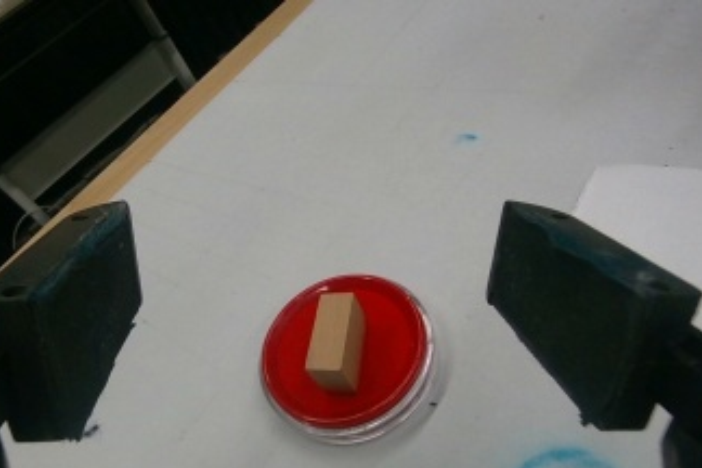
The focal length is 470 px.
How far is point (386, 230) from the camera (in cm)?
26.2
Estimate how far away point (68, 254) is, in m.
0.079
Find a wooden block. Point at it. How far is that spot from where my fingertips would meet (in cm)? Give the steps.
Where the fingertips would meet: at (311, 239), depth: about 10.8 cm
Wooden block: at (336, 341), depth: about 18.4 cm
Forward = object depth - fingertip depth = 18.4 - 10.8 = 7.6 cm
Right of the fingertips: about 1.3 cm
Down from the fingertips: about 3.6 cm
Distance = sqrt(forward^2 + right^2 + down^2) = sqrt(7.6^2 + 1.3^2 + 3.6^2) = 8.5 cm
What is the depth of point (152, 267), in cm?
32.5
